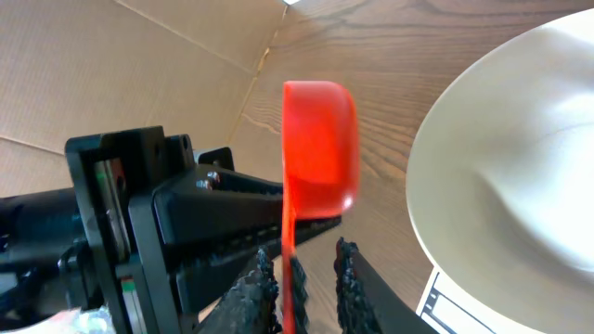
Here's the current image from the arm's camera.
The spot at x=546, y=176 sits 20.3 cm from the camera.
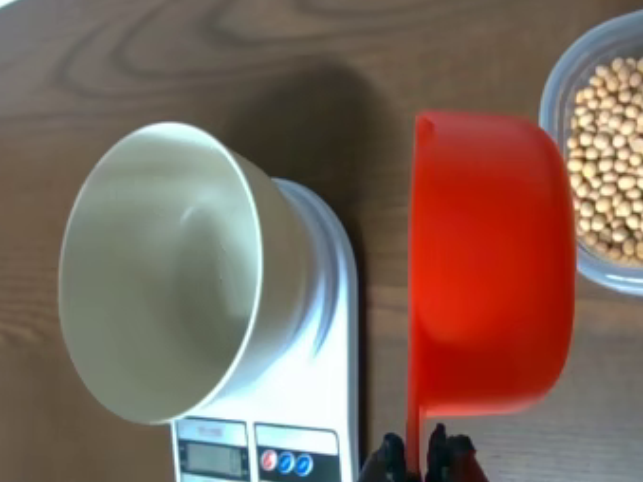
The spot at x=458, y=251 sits 9.7 cm from the camera.
